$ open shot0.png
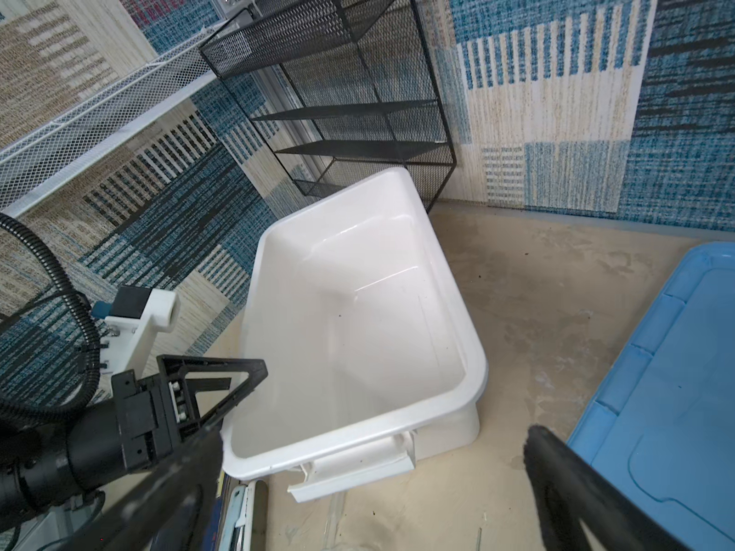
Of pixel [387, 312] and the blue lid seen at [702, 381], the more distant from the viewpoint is pixel [387, 312].
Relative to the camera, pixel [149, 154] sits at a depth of 567 millimetres.
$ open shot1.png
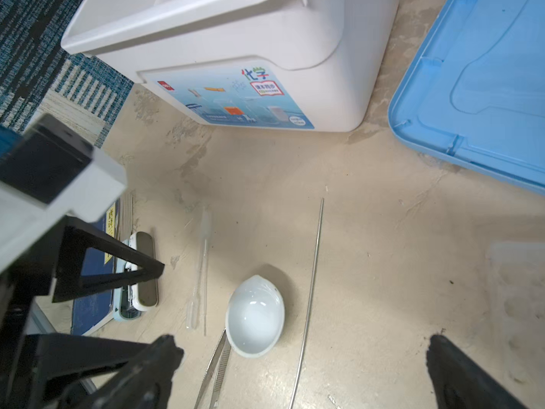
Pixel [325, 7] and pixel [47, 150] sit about 168 millimetres from each other.
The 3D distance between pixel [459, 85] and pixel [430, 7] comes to 115 millimetres.
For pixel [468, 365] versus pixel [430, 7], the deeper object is pixel [430, 7].
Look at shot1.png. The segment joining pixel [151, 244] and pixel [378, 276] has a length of 316 millimetres.
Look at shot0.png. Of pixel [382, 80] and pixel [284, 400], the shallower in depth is pixel [284, 400].
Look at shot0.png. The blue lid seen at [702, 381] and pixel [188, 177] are 800 millimetres apart.
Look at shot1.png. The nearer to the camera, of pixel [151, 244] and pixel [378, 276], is pixel [378, 276].
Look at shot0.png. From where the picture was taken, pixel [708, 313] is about 324 millimetres away.
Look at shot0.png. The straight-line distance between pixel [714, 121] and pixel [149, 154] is 810 millimetres.
